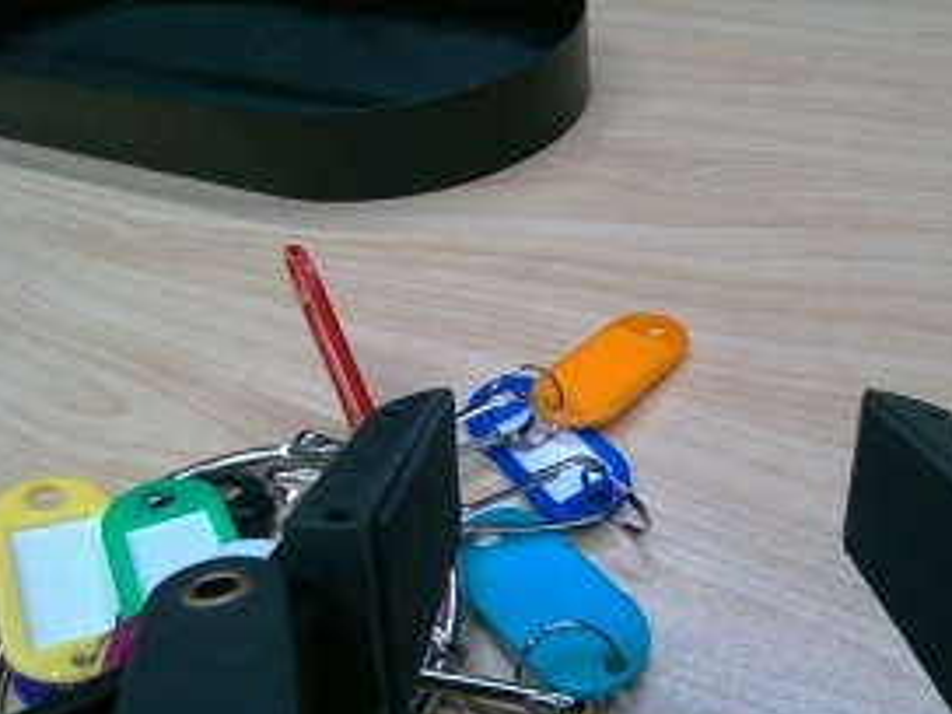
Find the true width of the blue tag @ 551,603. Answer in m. 0.021 m
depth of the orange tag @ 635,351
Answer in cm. 18.4 cm
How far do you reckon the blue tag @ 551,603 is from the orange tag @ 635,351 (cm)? 7.1 cm
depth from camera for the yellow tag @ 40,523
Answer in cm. 14.5 cm
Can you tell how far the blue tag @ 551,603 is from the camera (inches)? 5.3 in
